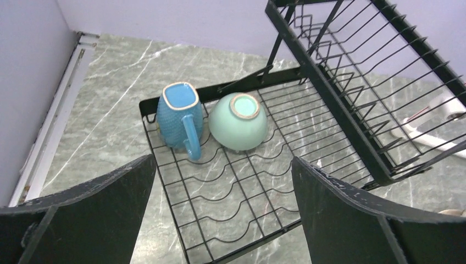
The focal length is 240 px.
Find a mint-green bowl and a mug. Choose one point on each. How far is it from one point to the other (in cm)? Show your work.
Mint-green bowl: pixel (237, 115), depth ≈ 41.3 cm
Mug: pixel (180, 121), depth ≈ 35.9 cm
Offset across the image ≈ 8.8 cm
Depth offset = 41.3 - 35.9 = 5.4 cm
Straight-line distance = sqrt(offset across the image^2 + depth offset^2) = sqrt(8.8^2 + 5.4^2) = 10.3 cm
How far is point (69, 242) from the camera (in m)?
0.072
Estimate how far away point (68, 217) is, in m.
0.071
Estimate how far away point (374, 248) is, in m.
0.063
